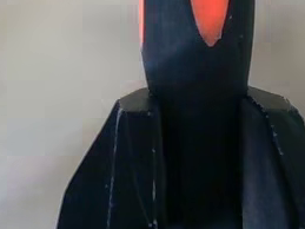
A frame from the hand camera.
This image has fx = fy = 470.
Q: what depth is the spot at pixel (218, 214) at
Use millimeters.
A: Its depth is about 91 mm.
Q: how far is it the screwdriver at pixel (193, 14) to the spot at pixel (194, 156)
Use millimeters.
A: 27 mm
Q: I want to know how far the screwdriver at pixel (193, 14) is from the camera. Use millimeters.
A: 85 mm.
Q: If I drew a straight line from the spot at pixel (239, 12) to the spot at pixel (106, 173), how long would it be? Use millimeters.
A: Just about 40 mm.
